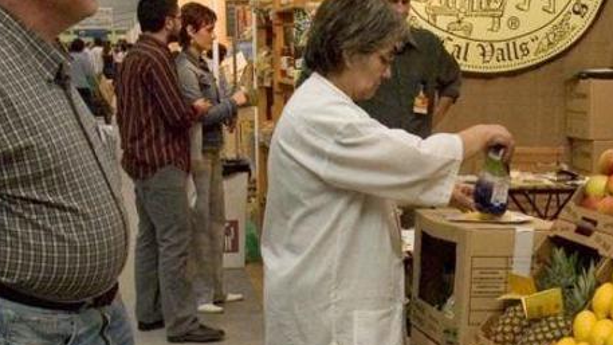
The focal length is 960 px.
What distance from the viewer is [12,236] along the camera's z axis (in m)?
1.94

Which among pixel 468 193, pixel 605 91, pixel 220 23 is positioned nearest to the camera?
pixel 468 193

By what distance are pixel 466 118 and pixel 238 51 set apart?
448 centimetres

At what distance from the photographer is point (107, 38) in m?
30.9

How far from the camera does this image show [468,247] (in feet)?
8.80

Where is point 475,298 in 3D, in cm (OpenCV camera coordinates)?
(48, 36, 271)

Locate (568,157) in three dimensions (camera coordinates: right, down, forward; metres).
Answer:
(1.71, -0.10, 6.17)

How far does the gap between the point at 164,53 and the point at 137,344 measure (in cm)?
152

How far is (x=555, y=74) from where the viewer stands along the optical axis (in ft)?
19.9

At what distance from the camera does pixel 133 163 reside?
4912mm

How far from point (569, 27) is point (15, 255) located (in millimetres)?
4778

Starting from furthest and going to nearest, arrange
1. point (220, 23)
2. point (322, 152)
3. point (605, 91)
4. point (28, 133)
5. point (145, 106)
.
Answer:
1. point (220, 23)
2. point (605, 91)
3. point (145, 106)
4. point (322, 152)
5. point (28, 133)

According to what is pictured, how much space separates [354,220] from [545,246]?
0.61 m

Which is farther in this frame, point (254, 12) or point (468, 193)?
point (254, 12)

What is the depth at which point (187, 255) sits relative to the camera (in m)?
5.04

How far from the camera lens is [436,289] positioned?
3.08 metres

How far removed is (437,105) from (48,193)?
3329 mm

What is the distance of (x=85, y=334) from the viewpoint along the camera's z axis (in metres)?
2.08

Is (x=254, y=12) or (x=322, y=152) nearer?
(x=322, y=152)

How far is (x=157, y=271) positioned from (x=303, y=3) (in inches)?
68.2

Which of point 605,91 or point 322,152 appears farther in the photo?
point 605,91

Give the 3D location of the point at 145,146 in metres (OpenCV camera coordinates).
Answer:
(-0.78, -0.12, 4.84)

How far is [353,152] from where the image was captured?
7.60 ft
